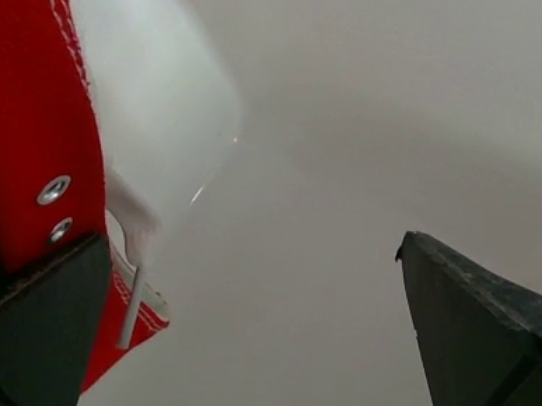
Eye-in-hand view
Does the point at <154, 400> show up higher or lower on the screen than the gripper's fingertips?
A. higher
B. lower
B.
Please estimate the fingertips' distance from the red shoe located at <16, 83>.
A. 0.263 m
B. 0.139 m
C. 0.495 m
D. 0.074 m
D.
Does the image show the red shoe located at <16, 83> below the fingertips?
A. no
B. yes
A.
